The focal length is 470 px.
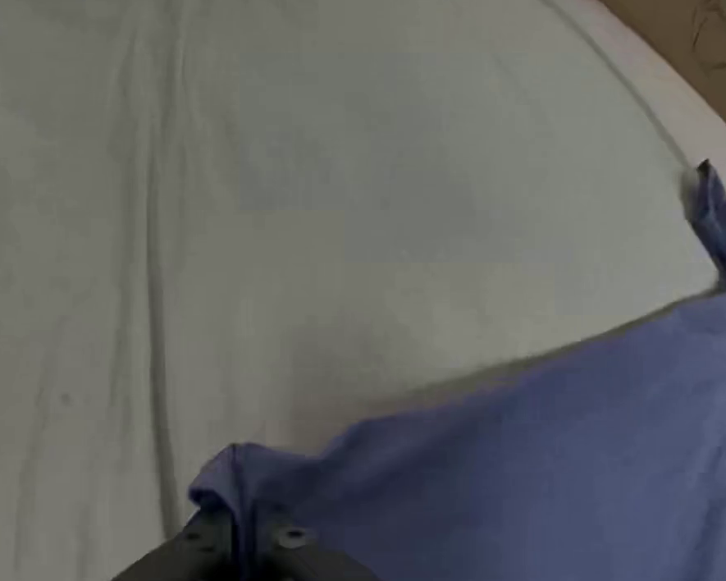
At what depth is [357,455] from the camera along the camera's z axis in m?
0.169

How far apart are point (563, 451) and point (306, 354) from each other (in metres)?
0.129

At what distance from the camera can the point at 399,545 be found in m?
0.163

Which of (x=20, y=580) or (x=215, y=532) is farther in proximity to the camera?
(x=20, y=580)

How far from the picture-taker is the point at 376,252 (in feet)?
0.730

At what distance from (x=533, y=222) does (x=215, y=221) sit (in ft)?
0.603

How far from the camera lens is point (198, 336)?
174mm

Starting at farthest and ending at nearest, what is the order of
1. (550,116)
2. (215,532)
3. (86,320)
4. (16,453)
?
(550,116) > (86,320) > (16,453) > (215,532)

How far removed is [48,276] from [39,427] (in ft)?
0.221

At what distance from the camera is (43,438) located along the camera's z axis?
0.133m

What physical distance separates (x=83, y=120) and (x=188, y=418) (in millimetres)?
184

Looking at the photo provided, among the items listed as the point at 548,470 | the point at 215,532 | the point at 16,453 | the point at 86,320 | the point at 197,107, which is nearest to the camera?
the point at 215,532

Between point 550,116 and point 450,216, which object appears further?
point 550,116

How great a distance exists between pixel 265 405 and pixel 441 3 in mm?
463

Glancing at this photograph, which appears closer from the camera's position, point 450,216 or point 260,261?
point 260,261

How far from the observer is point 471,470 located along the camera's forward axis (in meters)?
0.186

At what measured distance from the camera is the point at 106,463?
0.451 feet

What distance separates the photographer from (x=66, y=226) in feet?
0.594

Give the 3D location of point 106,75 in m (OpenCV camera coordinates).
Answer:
(-0.155, -0.142, 0.246)

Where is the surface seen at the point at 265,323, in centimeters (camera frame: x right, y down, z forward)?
(-3.9, 1.3, 18.6)

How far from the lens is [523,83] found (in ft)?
1.247

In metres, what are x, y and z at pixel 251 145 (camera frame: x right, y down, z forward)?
(-0.057, -0.079, 0.239)

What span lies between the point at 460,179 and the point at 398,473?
173 millimetres
